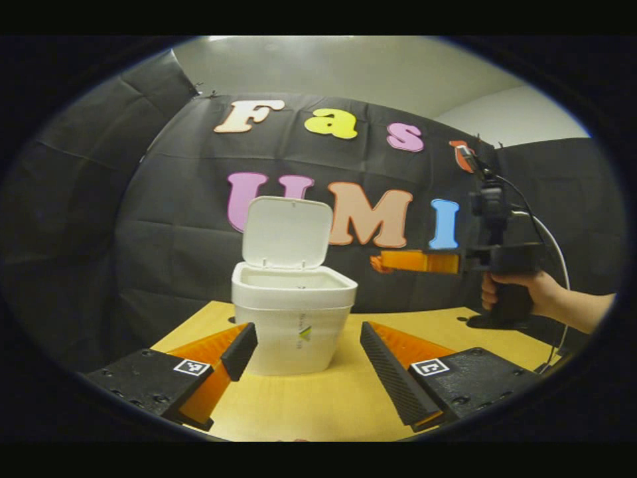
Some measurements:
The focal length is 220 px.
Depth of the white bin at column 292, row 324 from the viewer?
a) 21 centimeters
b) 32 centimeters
b) 32 centimeters
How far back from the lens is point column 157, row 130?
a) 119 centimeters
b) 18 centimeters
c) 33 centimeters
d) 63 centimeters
d) 63 centimeters
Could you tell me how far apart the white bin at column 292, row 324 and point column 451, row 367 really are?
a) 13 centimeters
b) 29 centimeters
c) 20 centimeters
b) 29 centimeters
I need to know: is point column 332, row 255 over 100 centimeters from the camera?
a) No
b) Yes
a) No
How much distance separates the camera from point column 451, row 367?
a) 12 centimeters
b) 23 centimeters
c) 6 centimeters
c) 6 centimeters
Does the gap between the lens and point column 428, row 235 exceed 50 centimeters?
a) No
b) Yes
b) Yes
